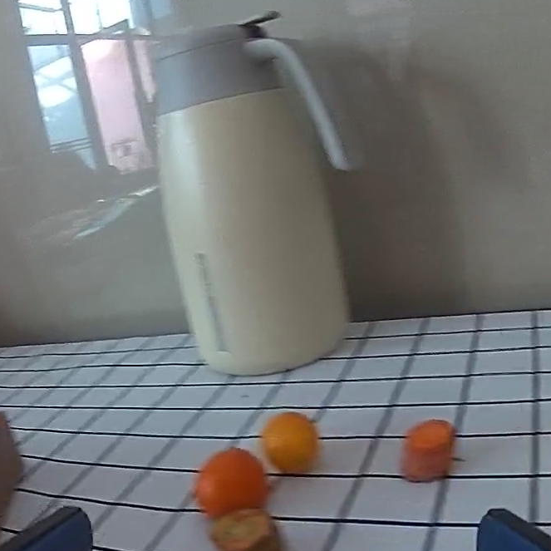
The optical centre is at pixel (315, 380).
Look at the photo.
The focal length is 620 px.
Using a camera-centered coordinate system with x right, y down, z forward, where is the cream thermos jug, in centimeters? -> (-3.0, -10.9, 44.8)
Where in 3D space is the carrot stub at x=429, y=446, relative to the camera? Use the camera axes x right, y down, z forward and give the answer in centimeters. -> (7.1, 4.0, 31.0)
